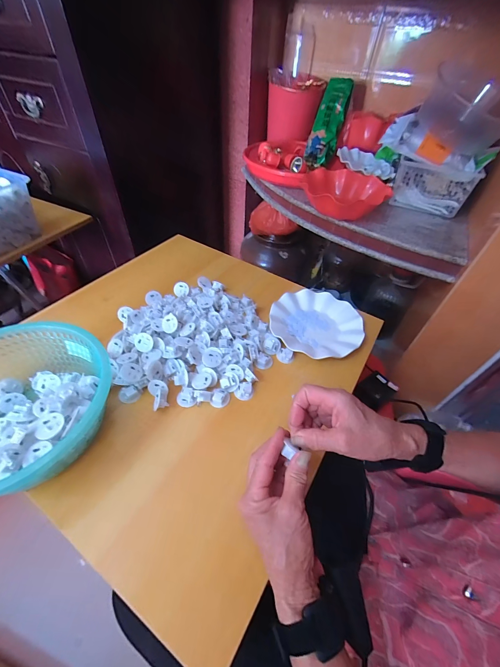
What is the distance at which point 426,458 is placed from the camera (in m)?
0.311

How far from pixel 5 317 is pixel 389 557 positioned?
5.077ft

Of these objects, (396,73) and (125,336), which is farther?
(396,73)

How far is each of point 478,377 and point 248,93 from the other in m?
1.164

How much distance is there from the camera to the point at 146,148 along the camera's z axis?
1011 mm

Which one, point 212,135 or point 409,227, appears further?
point 212,135

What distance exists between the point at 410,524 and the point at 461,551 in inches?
4.29

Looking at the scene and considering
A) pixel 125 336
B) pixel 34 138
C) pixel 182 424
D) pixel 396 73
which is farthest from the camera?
pixel 396 73

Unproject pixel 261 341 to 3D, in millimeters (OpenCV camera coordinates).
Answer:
(21, 15, 521)

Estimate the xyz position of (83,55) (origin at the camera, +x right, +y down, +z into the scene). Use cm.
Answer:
(-46.0, -76.8, 76.9)

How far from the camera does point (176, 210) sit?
1.296 metres

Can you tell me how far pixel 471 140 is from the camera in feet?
2.248

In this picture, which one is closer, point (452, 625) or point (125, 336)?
point (452, 625)

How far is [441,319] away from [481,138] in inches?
17.67

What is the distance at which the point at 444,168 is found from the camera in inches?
27.68

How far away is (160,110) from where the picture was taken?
3.118 ft

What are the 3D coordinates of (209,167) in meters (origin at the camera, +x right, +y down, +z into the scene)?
(-0.163, -0.665, 1.116)

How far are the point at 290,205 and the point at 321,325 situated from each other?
44.3 centimetres

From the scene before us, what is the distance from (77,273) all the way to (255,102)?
0.990 m

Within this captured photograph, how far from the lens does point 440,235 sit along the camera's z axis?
70.2 centimetres

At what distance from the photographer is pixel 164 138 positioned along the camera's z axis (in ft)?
3.313

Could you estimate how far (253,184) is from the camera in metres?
1.003

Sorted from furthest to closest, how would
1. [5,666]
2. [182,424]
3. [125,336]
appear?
[5,666] → [125,336] → [182,424]
